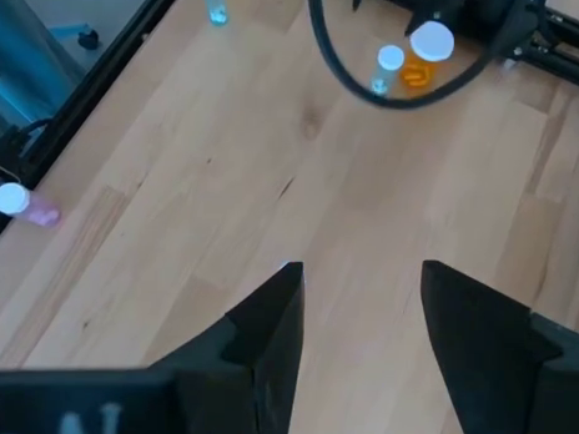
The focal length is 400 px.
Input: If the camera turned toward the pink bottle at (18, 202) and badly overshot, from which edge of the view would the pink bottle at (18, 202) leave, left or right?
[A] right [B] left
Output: A
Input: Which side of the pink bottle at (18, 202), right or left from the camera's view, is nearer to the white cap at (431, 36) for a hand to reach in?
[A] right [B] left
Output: A
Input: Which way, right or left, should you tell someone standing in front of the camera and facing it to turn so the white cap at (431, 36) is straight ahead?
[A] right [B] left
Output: B
